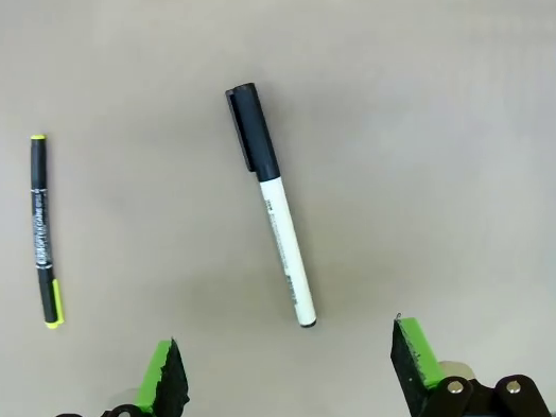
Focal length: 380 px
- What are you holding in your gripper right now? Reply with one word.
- Nothing
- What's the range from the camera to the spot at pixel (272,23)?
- 185 mm
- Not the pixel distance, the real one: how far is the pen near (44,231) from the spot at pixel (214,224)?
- 116 mm
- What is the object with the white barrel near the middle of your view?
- A capped marker
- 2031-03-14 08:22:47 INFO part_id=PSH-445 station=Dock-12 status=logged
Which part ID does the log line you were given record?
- The log line records part ID PSH-445.
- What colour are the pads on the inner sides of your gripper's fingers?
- The pads are green and black.
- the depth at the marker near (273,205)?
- 201 mm
